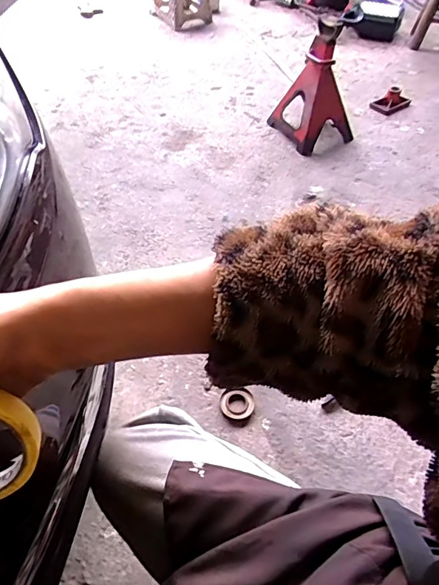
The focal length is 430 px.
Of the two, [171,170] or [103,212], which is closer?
[103,212]

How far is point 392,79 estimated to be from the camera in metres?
1.771

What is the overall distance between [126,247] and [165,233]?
0.415ft

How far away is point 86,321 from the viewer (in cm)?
23.8

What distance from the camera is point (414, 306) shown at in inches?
9.89

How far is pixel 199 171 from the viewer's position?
1.464m

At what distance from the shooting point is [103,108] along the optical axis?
5.614ft

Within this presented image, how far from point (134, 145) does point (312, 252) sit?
1408 mm

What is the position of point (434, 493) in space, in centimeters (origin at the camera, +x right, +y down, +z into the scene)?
(13.3, 12.4, 26.3)

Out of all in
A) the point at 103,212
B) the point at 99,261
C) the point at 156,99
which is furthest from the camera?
the point at 156,99

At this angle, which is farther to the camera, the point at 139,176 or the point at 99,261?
the point at 139,176

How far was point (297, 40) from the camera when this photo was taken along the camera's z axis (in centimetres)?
199.2

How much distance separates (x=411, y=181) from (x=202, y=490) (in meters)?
1.261

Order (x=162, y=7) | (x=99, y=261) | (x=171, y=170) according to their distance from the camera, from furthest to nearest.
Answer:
(x=162, y=7), (x=171, y=170), (x=99, y=261)

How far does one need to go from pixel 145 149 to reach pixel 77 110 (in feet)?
1.311

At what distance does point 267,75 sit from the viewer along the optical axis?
5.786ft

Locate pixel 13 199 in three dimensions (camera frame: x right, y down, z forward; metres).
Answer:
(-0.187, -0.085, 0.385)

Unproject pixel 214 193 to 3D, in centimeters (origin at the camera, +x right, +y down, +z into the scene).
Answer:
(-1.6, -32.8, 140.4)

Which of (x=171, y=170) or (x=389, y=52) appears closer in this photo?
(x=171, y=170)

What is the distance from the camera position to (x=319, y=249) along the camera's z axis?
28.8 cm

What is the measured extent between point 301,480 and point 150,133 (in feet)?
4.290

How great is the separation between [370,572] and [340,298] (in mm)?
315

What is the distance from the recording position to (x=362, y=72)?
5.788ft
